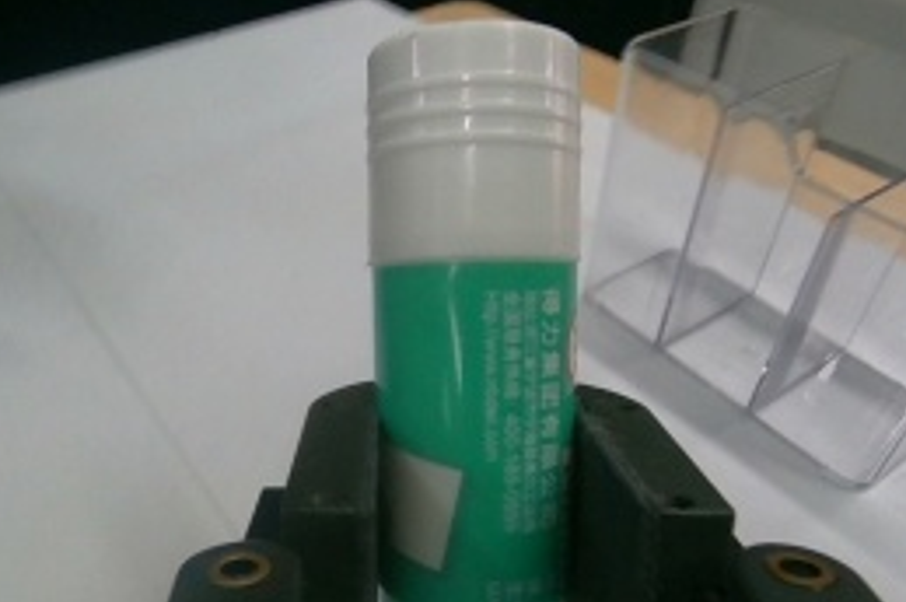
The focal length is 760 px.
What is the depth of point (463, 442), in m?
0.089
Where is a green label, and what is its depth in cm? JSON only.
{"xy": [473, 320], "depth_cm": 8.8}
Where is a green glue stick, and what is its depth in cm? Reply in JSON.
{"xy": [473, 99], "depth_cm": 8.5}
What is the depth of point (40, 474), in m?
0.250
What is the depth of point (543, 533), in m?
0.092
